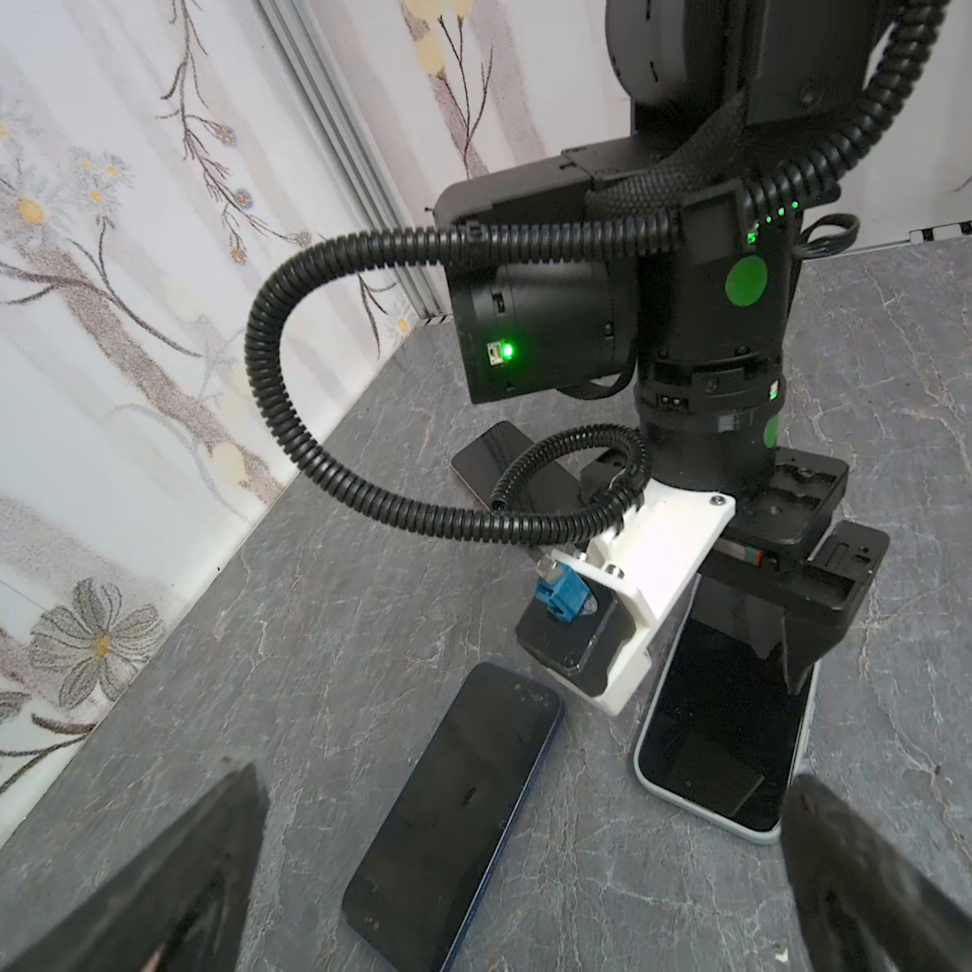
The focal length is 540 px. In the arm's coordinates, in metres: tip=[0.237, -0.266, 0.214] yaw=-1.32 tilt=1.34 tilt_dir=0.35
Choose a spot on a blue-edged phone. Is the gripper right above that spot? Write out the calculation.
Blue-edged phone: at (456, 800)
Going straight down, the gripper lands: below the image
Error right in the image ≈ -0.115 m
Error up in the image ≈ 0.083 m
Image right, in the arm's axes = (cos(yaw), sin(yaw)) = (cos(-1.32), sin(-1.32)) = (0.248, -0.969)
Image up, in the arm's axes = (-sin(yaw), cos(yaw)) = (0.969, 0.248)
Move = error right × image right + error up × image up = -0.115 × (0.248, -0.969) + 0.083 × (0.969, 0.248) = (0.052, 0.132) m
Goal = tip + move = (0.237, -0.266) + (0.052, 0.132) = (0.289, -0.134) m
Length of the move = √(0.052² + 0.132²) = 0.142 m
Lined up (within 0.02 m)? 0.142 ≥ 0.02, so no
